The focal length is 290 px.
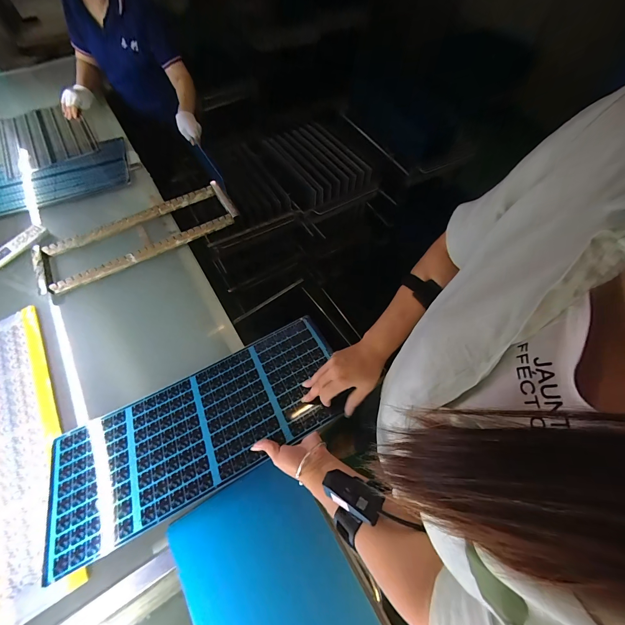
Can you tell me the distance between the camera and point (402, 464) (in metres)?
0.231

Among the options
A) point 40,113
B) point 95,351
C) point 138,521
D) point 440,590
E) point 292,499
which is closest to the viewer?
point 440,590

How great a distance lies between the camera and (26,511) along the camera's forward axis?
1.686 feet

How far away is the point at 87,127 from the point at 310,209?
0.904m

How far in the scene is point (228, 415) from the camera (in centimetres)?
55.7

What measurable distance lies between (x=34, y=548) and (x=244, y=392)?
418mm

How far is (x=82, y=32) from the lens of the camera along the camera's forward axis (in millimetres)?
1080

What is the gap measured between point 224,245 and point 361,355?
0.907 metres

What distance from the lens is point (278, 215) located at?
1.240 metres

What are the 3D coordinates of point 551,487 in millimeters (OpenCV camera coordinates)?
(119, 87, 144)

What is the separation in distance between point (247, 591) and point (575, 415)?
57.6 cm

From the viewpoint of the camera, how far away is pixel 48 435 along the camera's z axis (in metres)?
0.574

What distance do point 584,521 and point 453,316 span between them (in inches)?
6.25

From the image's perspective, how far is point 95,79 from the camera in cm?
122.6

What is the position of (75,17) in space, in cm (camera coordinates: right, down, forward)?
(-85.1, -105.9, 104.1)

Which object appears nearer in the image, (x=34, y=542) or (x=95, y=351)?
(x=34, y=542)

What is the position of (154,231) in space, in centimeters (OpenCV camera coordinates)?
(-46.6, -23.7, 85.2)

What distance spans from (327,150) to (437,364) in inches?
54.39

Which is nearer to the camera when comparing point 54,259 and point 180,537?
point 180,537

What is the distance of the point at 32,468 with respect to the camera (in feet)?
1.803

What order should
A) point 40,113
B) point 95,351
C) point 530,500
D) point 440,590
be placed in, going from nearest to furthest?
point 530,500
point 440,590
point 95,351
point 40,113

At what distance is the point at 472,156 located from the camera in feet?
4.575

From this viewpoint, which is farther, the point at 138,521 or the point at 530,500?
the point at 138,521
